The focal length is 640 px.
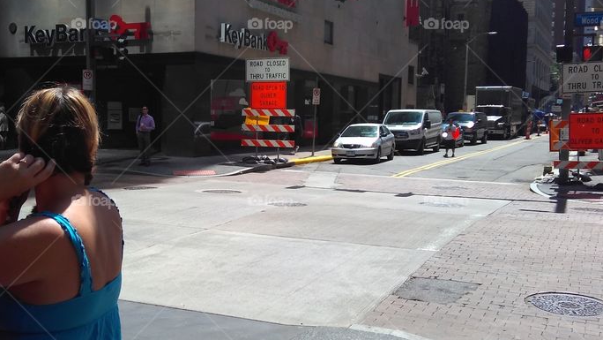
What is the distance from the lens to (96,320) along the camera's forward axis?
1905 mm

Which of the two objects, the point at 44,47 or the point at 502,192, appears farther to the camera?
the point at 44,47

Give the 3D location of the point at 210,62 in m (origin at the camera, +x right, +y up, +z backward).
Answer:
(-3.46, 4.07, -24.25)

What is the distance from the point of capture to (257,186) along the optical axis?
1679 centimetres

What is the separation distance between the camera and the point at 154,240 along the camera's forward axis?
9032 millimetres

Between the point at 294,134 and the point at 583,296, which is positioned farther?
the point at 294,134

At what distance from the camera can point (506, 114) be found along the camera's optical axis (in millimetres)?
48619

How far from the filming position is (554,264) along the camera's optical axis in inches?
329

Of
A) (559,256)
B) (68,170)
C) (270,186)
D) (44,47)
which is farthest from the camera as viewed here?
(44,47)

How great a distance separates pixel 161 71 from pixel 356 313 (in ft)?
64.9

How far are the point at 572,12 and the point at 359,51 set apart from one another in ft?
76.9

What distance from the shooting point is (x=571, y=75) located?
55.3 feet

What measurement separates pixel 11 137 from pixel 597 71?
2176 centimetres

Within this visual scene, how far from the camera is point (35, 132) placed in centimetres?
188

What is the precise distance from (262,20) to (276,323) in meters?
23.1

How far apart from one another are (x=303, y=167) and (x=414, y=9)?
84.5ft

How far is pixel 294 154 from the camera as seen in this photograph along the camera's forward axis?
27.5 metres

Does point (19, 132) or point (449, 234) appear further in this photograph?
point (449, 234)

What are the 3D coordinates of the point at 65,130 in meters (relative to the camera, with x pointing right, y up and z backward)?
(-0.71, 0.12, -1.89)

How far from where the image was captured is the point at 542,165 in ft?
81.9

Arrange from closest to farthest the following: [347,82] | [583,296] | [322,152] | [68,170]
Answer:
[68,170], [583,296], [322,152], [347,82]

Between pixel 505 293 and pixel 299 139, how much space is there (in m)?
25.4

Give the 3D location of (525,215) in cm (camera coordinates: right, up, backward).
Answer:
(433, -87, -1286)
